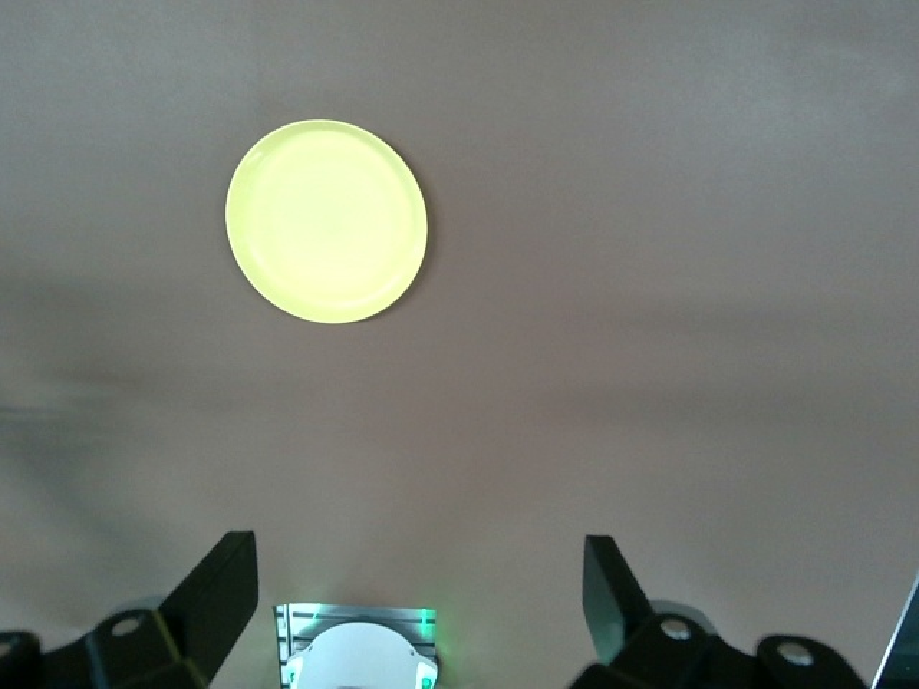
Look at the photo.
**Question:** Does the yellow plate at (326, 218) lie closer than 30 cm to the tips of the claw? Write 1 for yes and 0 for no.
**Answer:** 0

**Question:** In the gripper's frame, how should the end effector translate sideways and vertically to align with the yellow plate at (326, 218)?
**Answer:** 11.5 cm left, 13.8 cm up

